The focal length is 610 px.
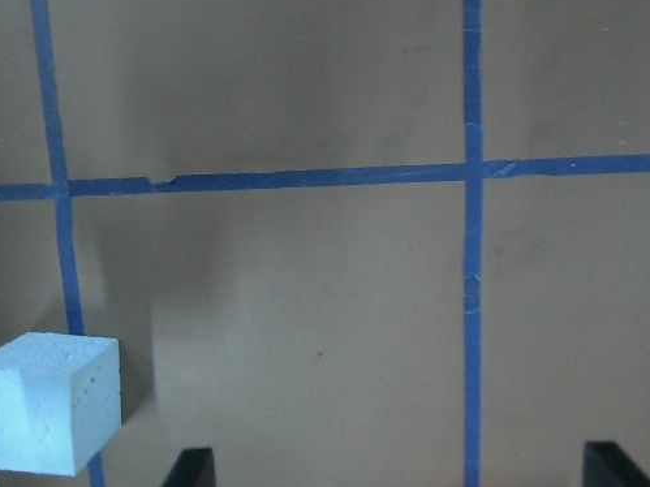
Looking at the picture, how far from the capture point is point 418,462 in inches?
14.93

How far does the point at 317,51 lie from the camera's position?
33.6cm

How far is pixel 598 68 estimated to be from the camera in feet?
1.056

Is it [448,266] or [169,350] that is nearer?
[448,266]

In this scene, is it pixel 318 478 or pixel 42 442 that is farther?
pixel 318 478

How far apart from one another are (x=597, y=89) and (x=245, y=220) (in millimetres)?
211

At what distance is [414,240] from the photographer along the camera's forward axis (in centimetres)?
35.1

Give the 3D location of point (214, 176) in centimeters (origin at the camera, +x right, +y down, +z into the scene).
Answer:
(-6.4, -3.9, 35.6)

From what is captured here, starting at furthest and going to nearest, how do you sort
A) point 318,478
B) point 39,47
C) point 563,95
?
point 318,478, point 39,47, point 563,95

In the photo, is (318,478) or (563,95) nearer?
(563,95)

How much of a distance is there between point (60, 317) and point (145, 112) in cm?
14.0

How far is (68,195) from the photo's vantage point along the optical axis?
368 millimetres

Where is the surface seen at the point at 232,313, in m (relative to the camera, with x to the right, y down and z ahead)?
(-0.056, 0.042, 0.372)

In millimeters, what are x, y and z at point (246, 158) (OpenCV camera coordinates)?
(-45, -49, 352)

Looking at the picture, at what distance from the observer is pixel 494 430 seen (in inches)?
14.56

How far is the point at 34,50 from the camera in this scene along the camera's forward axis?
35.2 cm

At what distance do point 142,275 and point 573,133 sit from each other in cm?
26.5

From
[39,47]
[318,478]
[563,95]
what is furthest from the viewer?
[318,478]

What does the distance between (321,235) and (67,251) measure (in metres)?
0.156

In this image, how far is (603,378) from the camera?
0.356m

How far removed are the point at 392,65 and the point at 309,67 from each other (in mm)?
46

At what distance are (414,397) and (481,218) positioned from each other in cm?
11.8

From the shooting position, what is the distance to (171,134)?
0.354 m
